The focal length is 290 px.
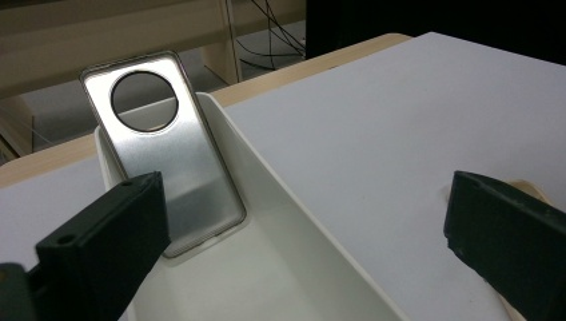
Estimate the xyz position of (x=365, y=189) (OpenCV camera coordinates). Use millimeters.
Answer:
(83, 28, 292)

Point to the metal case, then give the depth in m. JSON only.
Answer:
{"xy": [174, 154], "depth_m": 0.248}

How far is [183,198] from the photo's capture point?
0.811 ft

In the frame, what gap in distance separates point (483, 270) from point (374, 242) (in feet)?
0.576

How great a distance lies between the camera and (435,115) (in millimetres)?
384

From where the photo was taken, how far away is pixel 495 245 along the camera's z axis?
71 mm

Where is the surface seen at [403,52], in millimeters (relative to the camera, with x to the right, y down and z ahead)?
(228, -204, 543)

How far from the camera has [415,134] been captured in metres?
0.357

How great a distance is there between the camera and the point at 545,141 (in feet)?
1.094

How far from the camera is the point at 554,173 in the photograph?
29.5 centimetres

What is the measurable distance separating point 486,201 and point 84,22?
1.643m

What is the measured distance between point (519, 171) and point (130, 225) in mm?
366

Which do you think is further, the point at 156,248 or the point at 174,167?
the point at 174,167

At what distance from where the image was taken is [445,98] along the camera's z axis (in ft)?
1.367

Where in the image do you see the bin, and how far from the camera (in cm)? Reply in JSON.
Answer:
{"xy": [280, 254], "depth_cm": 22.8}

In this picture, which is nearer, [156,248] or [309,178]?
[156,248]

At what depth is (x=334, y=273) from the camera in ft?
0.499

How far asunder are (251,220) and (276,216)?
0.070 m

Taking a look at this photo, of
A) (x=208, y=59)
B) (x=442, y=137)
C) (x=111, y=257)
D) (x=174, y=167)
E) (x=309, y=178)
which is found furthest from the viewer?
(x=208, y=59)
